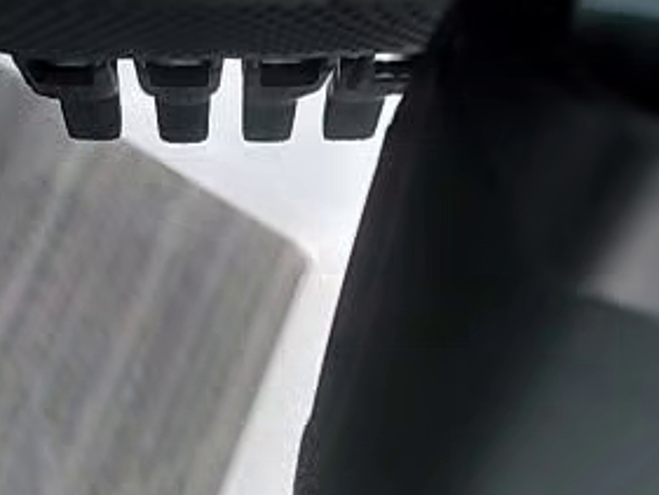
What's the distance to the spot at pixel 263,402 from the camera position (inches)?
28.6
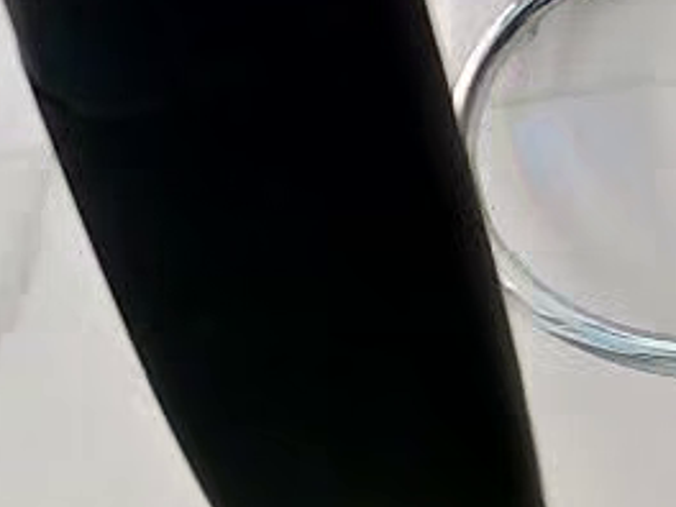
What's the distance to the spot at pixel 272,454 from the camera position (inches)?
2.7
